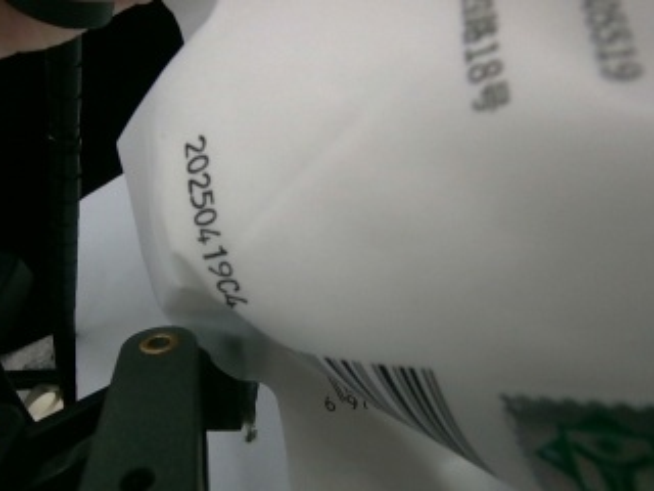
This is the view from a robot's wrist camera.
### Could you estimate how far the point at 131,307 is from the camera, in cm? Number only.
23.8

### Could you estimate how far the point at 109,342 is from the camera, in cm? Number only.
22.5

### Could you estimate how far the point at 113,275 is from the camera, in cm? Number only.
26.7

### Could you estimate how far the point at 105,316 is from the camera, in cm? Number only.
24.2

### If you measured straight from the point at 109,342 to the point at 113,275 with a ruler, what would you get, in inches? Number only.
2.2

